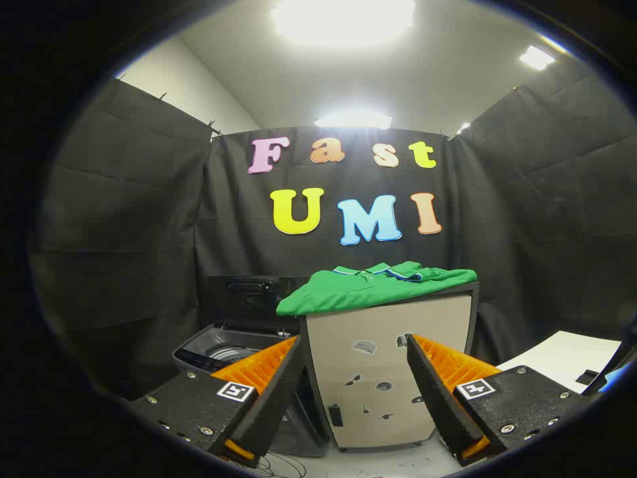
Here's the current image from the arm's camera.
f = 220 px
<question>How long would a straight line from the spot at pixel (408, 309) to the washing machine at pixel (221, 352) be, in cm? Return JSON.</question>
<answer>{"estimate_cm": 66}</answer>
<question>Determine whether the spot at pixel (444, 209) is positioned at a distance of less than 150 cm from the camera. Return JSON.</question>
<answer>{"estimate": true}</answer>
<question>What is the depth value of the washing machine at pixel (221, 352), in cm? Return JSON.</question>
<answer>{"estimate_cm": 62}</answer>
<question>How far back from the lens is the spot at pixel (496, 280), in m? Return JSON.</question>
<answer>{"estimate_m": 0.80}</answer>
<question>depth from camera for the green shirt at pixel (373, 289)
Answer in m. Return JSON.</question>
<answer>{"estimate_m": 0.41}</answer>
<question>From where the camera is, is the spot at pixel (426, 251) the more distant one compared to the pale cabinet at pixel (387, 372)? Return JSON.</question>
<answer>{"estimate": true}</answer>
